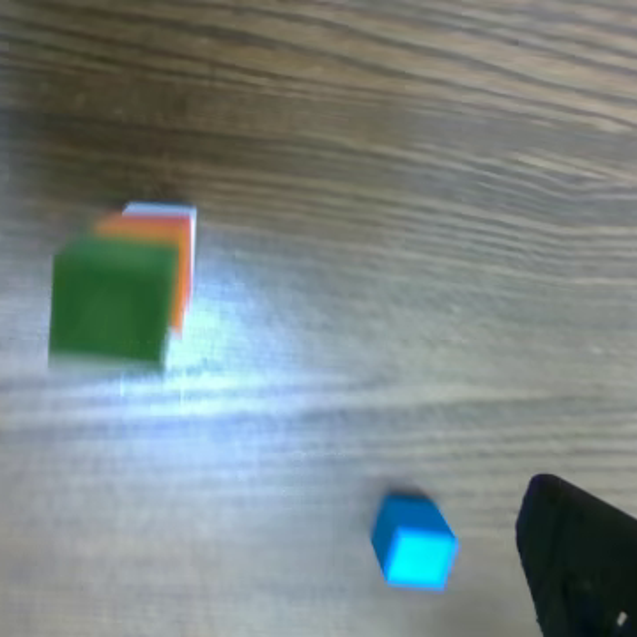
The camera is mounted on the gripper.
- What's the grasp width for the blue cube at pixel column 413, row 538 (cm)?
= 3.7
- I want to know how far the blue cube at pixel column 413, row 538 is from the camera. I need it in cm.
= 24.1
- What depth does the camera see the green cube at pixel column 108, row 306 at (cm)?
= 12.5
